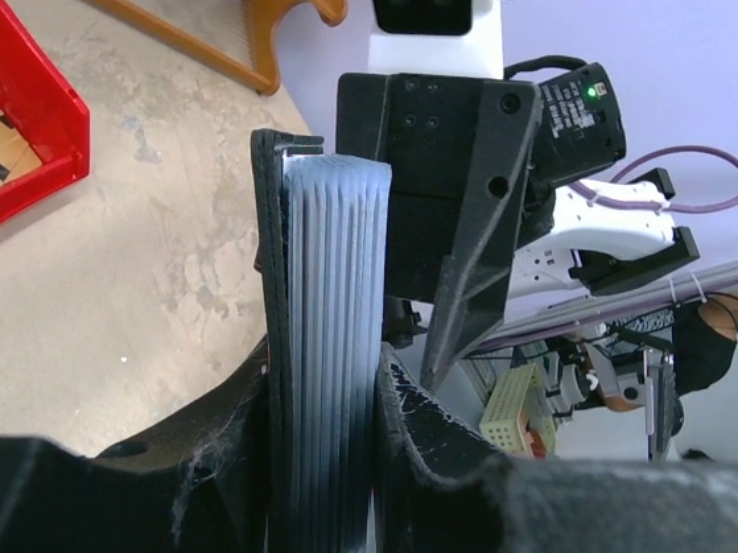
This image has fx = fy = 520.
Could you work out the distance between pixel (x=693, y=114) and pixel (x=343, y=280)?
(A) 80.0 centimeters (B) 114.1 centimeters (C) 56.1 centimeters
(A)

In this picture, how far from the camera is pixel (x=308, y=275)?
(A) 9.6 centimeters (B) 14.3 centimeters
(A)

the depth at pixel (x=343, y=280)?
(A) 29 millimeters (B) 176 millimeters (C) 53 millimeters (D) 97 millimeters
(D)

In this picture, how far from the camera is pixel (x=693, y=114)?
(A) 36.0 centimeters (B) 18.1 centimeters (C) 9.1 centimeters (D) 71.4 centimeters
(D)

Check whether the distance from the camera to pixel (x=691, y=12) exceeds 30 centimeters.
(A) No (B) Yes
(B)

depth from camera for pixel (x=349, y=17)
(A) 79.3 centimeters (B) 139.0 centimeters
(A)

